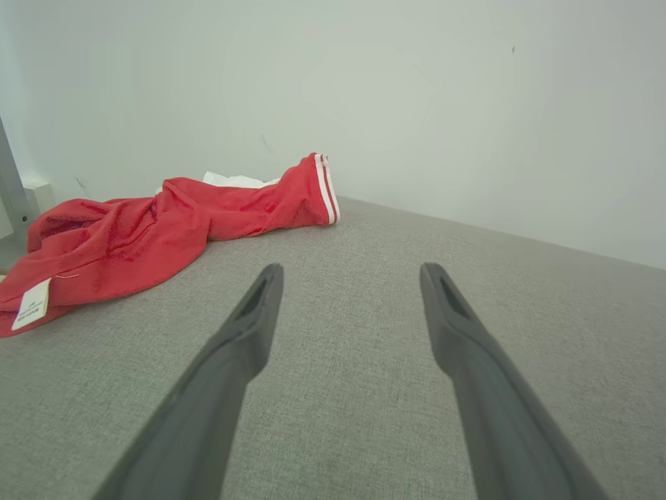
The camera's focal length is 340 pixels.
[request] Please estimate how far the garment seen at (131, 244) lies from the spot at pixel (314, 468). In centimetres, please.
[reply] 23.8 cm
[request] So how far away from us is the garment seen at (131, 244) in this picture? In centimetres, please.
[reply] 29.6 cm
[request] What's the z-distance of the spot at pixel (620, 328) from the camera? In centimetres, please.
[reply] 30.1 cm
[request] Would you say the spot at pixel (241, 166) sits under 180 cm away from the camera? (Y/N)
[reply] Y
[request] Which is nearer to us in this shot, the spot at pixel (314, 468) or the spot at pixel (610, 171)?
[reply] the spot at pixel (314, 468)
